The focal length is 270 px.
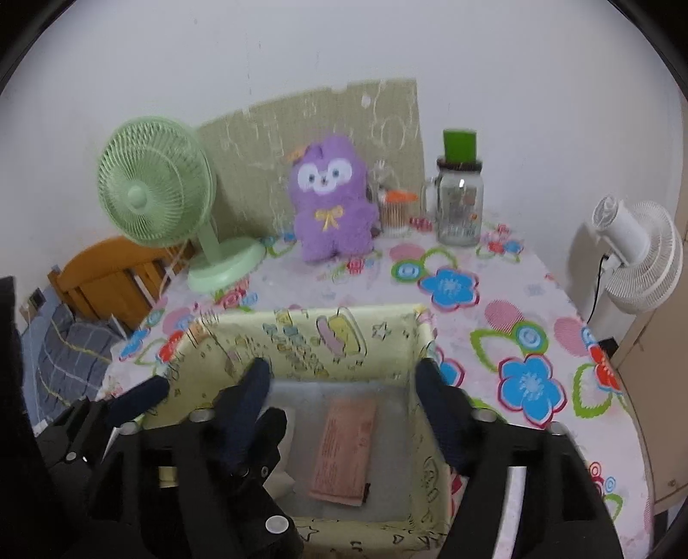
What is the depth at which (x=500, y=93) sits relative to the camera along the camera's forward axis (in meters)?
0.327

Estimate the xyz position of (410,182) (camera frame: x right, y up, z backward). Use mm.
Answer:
(134, 219, -475)

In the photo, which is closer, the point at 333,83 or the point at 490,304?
the point at 490,304

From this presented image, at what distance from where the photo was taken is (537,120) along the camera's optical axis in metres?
0.341

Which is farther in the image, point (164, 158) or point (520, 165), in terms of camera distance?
point (520, 165)

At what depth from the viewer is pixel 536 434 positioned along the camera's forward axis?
0.199ft

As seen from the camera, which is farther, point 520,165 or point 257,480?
point 520,165

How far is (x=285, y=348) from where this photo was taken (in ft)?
0.694

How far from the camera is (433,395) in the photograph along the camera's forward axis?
0.090 metres

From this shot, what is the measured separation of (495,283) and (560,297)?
104mm

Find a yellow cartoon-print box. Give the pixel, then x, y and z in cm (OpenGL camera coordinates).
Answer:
(310, 331), at (-2.4, -2.8, -19.9)

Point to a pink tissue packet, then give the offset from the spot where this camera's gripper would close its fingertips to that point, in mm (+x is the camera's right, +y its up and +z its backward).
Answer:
(344,447), offset (1, -82, -52)

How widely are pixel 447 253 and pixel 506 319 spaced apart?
156mm

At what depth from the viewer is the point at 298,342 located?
0.679 ft

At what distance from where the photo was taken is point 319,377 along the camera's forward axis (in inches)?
8.96

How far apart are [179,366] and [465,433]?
0.662ft

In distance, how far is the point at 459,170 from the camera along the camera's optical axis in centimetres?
32.3

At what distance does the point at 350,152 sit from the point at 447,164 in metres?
0.169

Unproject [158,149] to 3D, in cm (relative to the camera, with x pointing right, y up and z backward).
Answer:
(-23.7, 18.8, -24.4)
